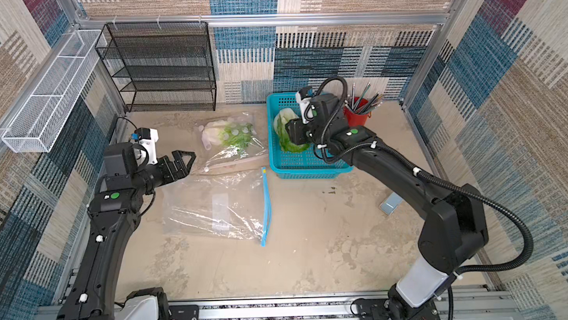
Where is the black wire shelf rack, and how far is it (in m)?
(149, 64), 1.114 m
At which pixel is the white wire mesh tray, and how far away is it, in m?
(42, 119), 0.730 m
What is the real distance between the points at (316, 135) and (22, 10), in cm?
79.1
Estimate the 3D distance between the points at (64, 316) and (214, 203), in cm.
57.4
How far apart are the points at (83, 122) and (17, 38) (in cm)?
34.0
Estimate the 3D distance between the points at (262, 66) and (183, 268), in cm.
73.8
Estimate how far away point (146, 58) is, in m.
1.090
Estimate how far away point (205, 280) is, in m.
0.816
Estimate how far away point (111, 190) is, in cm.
60.0
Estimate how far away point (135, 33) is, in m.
1.009
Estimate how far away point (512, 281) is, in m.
0.777
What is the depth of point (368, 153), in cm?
57.7
